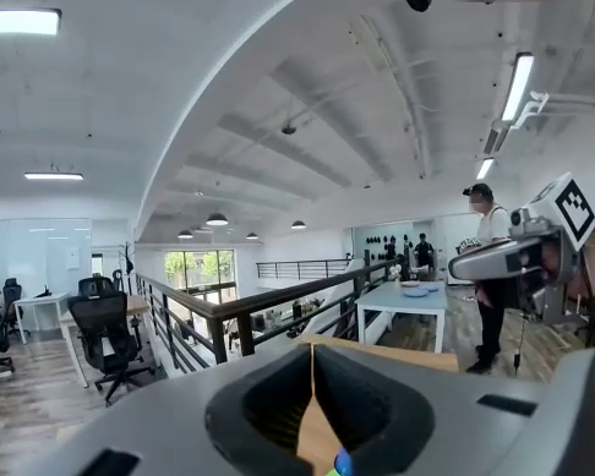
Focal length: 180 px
### Is the point at <283, 156> farther from the camera than the point at <191, 218>, or is it the other way around?
The point at <191, 218>

### distance camera the point at <397, 284>
[m]
1.97 m

### Looking at this photo, what's the depth of the point at <377, 100>? [m]
2.40 m

